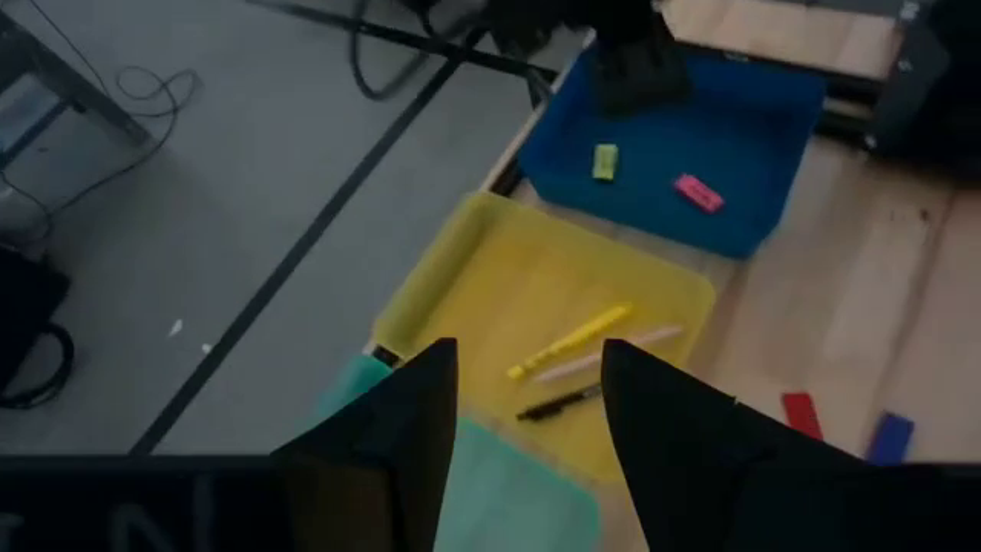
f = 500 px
Operator: Sideways adjustment for the yellow bin at 460,261?
Robot: Left 0.047 m.
Operator: The dark pen at 555,405: nearer than 0.22 m to the end effector's fingertips?
Robot: No.
Operator: tool tip to the yellow stick at 570,341, distance please
Robot: Approx. 0.367 m.
Operator: In this picture, how far from the camera is the yellow bin at 460,261?
Robot: Approx. 0.531 m.
